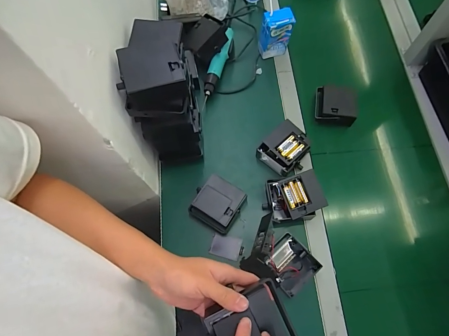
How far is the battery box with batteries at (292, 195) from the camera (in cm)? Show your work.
Endpoints: (264, 207), (323, 191)
True size ~ 12.6 cm
Apparent size = sqrt((323 - 264)**2 + (207 - 191)**2) = 61 px
Focal length ~ 270 px
Distance = focal length * true size / apparent size = 270 * 12.6 / 61 = 55.8 cm
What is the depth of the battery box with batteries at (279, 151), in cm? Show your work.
Endpoints: (300, 130), (267, 166)
True size ~ 10.8 cm
Apparent size = sqrt((300 - 267)**2 + (166 - 130)**2) = 49 px
Distance = focal length * true size / apparent size = 270 * 10.8 / 49 = 59.5 cm
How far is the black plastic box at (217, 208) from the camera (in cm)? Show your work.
Endpoints: (229, 182), (205, 224)
True size ~ 9.9 cm
Apparent size = sqrt((229 - 205)**2 + (224 - 182)**2) = 48 px
Distance = focal length * true size / apparent size = 270 * 9.9 / 48 = 55.7 cm
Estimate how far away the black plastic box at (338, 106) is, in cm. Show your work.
Endpoints: (315, 106), (357, 106)
True size ~ 10.3 cm
Apparent size = 357 - 315 = 42 px
Distance = focal length * true size / apparent size = 270 * 10.3 / 42 = 66.2 cm
